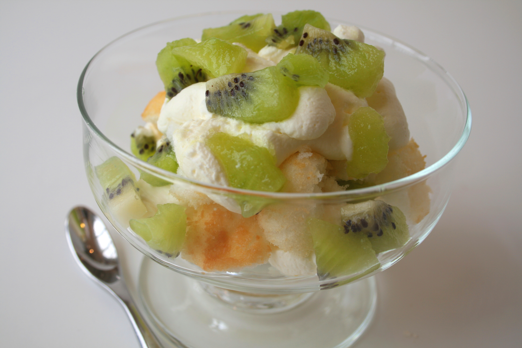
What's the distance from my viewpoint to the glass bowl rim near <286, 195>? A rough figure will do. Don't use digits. one hundred thirty-two millimetres
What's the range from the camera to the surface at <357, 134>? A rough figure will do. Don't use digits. one hundred fifty-nine millimetres
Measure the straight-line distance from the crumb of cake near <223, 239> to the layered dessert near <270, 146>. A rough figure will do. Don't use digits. twenty-nine millimetres
